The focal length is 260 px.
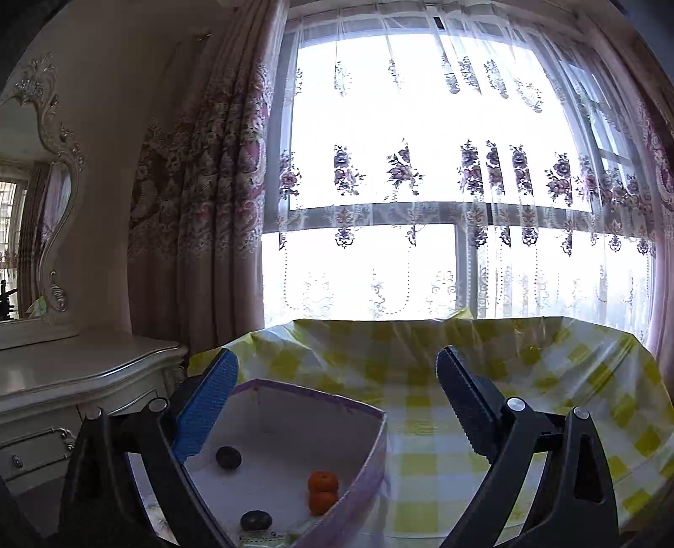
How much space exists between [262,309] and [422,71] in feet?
3.242

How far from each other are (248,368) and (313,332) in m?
0.261

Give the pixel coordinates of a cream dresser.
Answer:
(63, 380)

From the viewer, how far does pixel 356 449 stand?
340 millimetres

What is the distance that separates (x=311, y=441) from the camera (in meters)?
0.382

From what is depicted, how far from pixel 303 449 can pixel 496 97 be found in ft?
3.844

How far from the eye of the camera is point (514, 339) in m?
0.596

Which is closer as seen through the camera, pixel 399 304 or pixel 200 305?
pixel 200 305

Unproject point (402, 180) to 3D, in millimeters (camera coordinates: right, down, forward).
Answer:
(194, -304, 735)

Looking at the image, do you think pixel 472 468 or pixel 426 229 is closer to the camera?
pixel 472 468

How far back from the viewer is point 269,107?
0.686m

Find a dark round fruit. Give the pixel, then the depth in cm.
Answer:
[228,458], 31.0 cm

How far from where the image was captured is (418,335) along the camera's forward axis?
66.5 centimetres

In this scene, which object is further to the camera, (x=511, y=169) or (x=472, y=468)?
(x=511, y=169)

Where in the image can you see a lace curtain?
(442, 182)

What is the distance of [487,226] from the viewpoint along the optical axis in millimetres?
689

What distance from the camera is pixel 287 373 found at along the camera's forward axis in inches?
21.22

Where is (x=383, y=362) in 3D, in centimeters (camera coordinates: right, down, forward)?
(12.2, 22.3, 67.1)

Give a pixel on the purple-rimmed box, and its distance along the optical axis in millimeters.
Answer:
[311,394], 387 millimeters

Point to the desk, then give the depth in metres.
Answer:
(464, 459), 0.315 metres

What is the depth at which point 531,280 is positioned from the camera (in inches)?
25.73

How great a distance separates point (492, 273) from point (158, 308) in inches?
42.58
